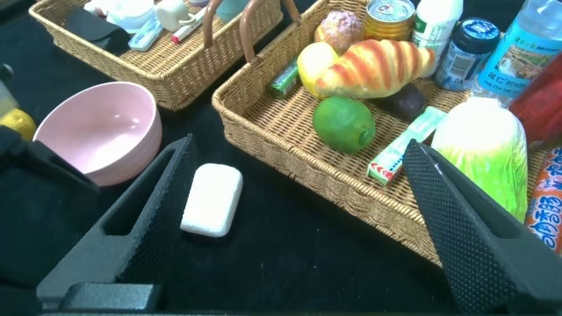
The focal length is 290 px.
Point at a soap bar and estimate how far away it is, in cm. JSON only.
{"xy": [215, 190], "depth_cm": 33.8}
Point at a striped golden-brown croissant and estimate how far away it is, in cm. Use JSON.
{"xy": [381, 65], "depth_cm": 32.3}
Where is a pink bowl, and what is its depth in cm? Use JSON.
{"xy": [100, 130], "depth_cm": 40.1}
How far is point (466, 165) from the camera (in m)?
0.264
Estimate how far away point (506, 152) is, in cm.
26.7
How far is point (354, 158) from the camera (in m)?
0.365
